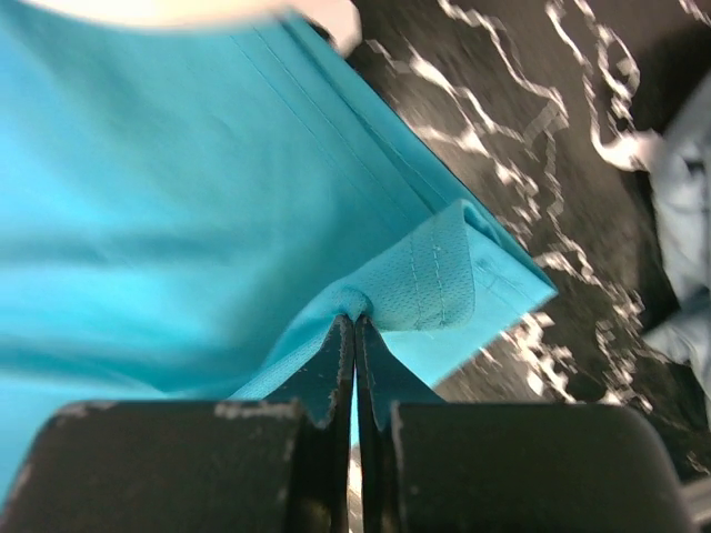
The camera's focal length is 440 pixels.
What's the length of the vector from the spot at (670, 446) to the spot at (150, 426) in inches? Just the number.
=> 12.9
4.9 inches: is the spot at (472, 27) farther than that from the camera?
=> yes
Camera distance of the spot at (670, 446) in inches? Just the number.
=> 10.5
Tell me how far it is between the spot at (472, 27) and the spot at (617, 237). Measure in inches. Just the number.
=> 4.5
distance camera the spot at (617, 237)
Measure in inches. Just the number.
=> 7.8
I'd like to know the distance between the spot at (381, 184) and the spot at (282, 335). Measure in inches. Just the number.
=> 3.2
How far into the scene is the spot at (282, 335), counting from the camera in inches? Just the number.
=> 7.9
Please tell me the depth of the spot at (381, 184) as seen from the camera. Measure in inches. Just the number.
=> 7.2
